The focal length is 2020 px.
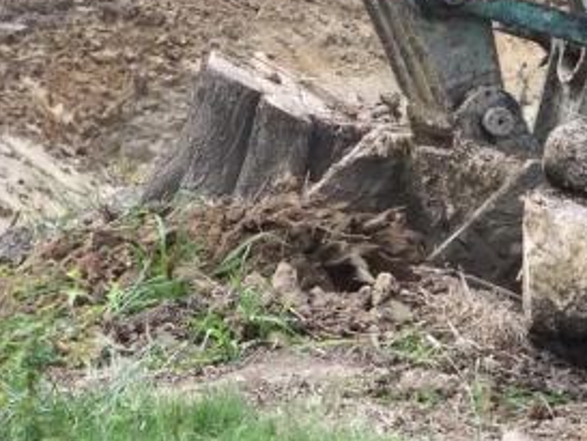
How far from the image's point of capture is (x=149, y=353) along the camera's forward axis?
5.46m

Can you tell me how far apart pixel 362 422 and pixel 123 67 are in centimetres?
883

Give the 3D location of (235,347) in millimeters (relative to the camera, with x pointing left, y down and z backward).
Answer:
(157, 344, -5523)

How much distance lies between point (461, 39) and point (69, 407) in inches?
108

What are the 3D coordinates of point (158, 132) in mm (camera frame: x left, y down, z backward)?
(844, -551, -12690)

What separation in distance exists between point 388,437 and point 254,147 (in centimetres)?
265

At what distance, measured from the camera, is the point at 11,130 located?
12.2 meters

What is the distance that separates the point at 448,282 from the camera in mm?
6226

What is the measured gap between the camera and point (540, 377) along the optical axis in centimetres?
536

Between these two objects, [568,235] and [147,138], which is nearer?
[568,235]

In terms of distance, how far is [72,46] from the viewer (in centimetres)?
1338

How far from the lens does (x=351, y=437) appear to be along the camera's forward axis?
4.41 m

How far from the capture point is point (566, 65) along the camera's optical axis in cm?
724

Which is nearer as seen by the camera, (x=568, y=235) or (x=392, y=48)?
(x=568, y=235)

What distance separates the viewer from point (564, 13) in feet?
22.7

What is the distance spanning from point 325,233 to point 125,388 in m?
1.56

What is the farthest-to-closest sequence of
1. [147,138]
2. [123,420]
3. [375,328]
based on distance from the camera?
[147,138] → [375,328] → [123,420]

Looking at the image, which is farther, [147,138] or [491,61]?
[147,138]

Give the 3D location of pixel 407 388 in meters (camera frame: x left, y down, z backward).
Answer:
(-0.29, 0.43, -5.15)

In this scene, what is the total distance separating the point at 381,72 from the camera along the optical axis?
48.1ft

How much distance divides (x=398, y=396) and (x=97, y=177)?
23.6 ft

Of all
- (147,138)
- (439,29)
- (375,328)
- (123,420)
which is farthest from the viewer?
(147,138)

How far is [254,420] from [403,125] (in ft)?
8.66
